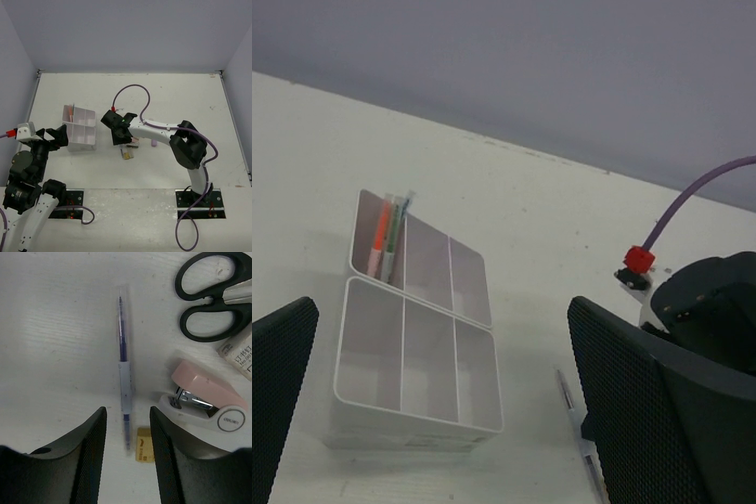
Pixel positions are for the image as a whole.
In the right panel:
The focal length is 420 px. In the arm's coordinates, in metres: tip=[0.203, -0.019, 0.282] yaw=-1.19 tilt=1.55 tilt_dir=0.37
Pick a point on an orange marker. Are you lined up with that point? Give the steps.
Orange marker: pixel (378, 232)
Spot straight below the gripper: (348, 490)
Error right in the picture ≈ -0.014 m (measured parallel to the ground, though from here the point appears right of the landing spot)
Error up in the picture ≈ 0.193 m
Picture right, in the arm's axes = (cos(yaw), sin(yaw)) = (cos(-1.19), sin(-1.19)) = (0.372, -0.928)
Picture up, in the arm's axes = (-sin(yaw), cos(yaw)) = (0.928, 0.372)
Move = error right * picture right + error up * picture up = -0.014 * (0.372, -0.928) + 0.193 * (0.928, 0.372) = (0.174, 0.085) m
Goal = tip + move = (0.203, -0.019) + (0.174, 0.085) = (0.377, 0.066) m
Length of the move = sqrt(0.174^2 + 0.085^2) = 0.194 m
Lined up (within 0.02 m)? 0.194 >= 0.02, so no
